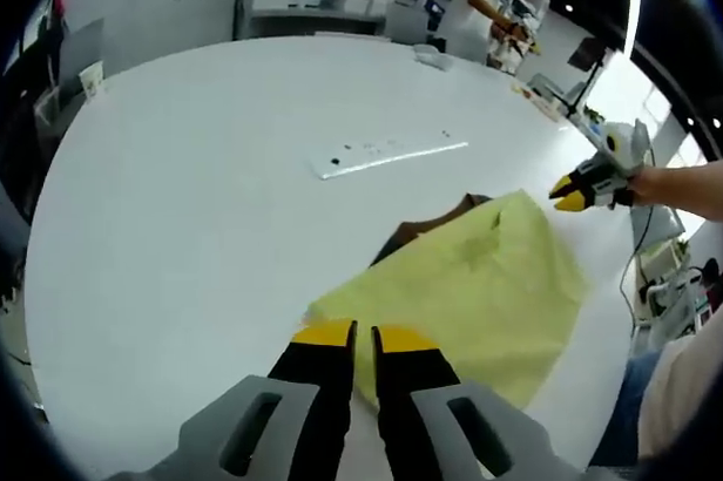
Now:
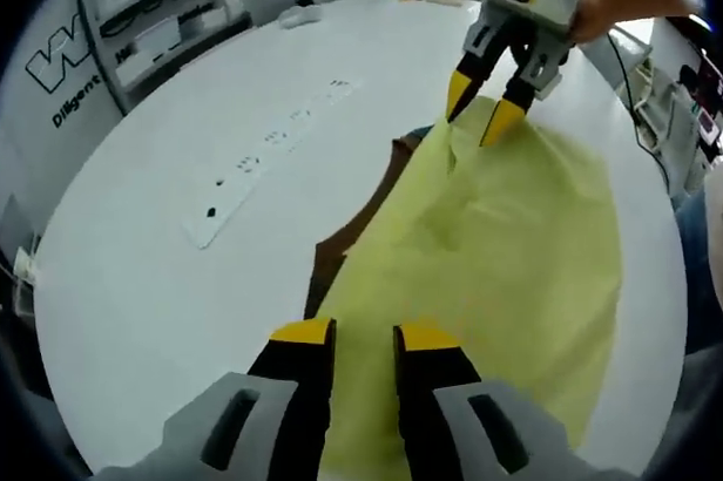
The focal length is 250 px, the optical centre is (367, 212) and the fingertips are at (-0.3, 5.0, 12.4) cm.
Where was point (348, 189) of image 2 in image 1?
[431, 203]
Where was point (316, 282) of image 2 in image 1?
[393, 242]
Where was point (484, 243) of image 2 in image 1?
[492, 277]
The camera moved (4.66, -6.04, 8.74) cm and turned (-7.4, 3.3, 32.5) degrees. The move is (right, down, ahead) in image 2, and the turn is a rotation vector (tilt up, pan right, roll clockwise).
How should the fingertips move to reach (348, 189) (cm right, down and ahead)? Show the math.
In image 1: (431, 203)
Lens distortion: small
With the camera's turn undone = (431, 203) rotated by (7.4, -3.3, -32.5) degrees = (394, 143)
Parallax in x = 394 - 348 = 46 px
Pixels from centre = 394 - 367 = 27 px
Depth = (focal length * move right - pixels from centre * move ahead) / parallax = (250 * 4.66 - 27 * 8.74) / 46 = (1165 - 235.98) / 46 = 929.02 / 46 = 20.2 cm
Right of the camera = (x - centre x) * depth / focal length = (348 - 367) * 20.2 / 250 = -1.5 cm
Down from the camera = (y - centre y) * depth / focal length = (189 - 212) * 20.2 / 250 = -1.9 cm
From the fingertips = (right, down, depth) - fingertips = (-1.5, -1.9, 20.2) - (-0.3, 5.0, 12.4) = (-1.2, -6.9, 7.8) cm
Between the fingers? no
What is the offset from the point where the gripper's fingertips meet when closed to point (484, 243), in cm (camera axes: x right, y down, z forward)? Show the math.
In image 1: (492, 277)
Lens distortion: too large to triangulate
Depth ~ 15.8 cm
Right of the camera ~ 8.0 cm
Down from the camera ~ 2.1 cm
From the fingertips = (right, down, depth) - fingertips = (8.0, 2.1, 15.8) - (-0.3, 5.0, 12.4) = (8.3, -2.9, 3.4) cm
Between the fingers? no
